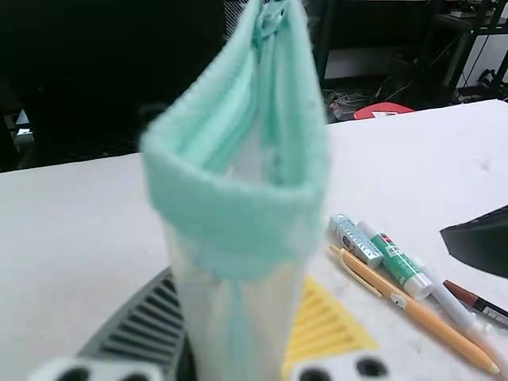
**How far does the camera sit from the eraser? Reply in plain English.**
Close to 32.2 cm.

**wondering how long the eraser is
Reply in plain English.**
I'd say 6.2 cm.

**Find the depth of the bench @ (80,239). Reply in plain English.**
32.5 cm or so.

